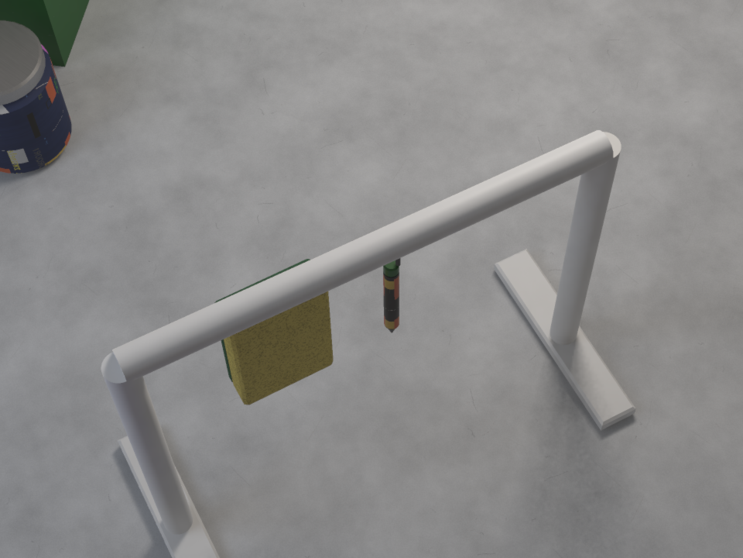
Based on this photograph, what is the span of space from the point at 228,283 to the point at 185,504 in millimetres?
214

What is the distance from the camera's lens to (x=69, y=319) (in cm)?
110.9

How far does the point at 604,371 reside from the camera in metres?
1.06

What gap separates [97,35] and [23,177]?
16.1 cm

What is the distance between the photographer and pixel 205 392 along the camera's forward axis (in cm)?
107.5

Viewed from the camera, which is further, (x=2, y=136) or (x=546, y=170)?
(x=2, y=136)

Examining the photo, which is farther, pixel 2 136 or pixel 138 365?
pixel 2 136

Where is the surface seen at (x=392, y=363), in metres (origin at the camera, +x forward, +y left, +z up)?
(1.085, -0.016, -0.065)

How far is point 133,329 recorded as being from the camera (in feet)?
3.62

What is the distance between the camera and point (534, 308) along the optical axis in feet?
3.59

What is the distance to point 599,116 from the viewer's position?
3.941ft

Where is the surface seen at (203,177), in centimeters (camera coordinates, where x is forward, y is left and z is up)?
(117.6, 14.1, 8.5)

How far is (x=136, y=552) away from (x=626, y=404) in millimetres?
378

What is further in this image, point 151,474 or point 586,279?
point 586,279

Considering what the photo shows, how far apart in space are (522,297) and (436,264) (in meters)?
0.08

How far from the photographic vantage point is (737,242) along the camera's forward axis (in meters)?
1.14

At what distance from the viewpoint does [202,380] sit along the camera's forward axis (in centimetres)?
108.0
